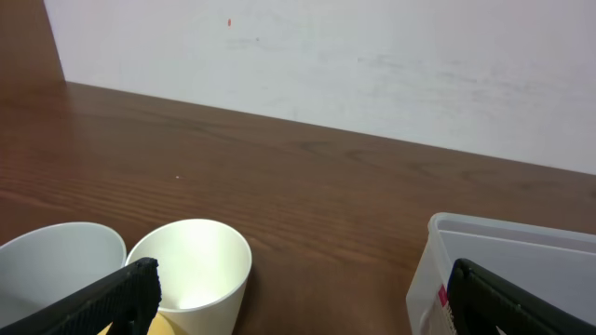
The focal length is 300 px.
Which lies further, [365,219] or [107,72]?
[107,72]

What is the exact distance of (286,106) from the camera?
594mm

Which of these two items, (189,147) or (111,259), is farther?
(189,147)

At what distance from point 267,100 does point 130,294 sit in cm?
54.1

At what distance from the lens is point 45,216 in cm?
32.0

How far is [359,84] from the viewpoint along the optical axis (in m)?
0.553

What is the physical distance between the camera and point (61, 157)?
1.353 feet

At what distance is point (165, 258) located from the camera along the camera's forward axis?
0.755 feet

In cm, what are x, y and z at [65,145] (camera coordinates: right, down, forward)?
(-34.4, -3.6, 44.0)

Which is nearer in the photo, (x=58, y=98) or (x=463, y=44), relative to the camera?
(x=463, y=44)

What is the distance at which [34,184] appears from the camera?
0.360 meters

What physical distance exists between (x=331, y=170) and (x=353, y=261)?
0.595ft

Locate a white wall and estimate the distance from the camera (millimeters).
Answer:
[326,65], 546 millimeters

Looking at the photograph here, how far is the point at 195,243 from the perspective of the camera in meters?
0.235

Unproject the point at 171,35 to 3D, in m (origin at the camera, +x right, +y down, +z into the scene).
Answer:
(-0.239, -0.252, 0.563)

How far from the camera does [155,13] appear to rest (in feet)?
1.798

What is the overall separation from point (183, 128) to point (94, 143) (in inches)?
5.37

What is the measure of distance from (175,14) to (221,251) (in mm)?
490
